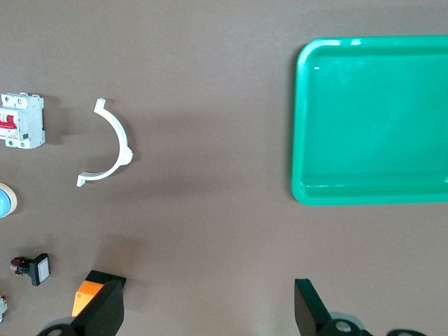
Alignment to the green tray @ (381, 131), two components please: lateral and vertical. Answer in a sentence.
In the wrist camera view, aligning the jaws with the green tray takes a move of 27.4 centimeters right and 10.0 centimeters up.
Please give the three-axis offset from the jaws to the breaker @ (17, 121). Answer in a sentence.
The end effector reaches the breaker @ (17, 121) with its fingertips after moving 28.5 centimeters left, 11.2 centimeters up and 26.4 centimeters forward.
Question for the scene: gripper goes 26 centimeters ahead in its facing direction — is the green tray still beyond it? (yes/no)
yes
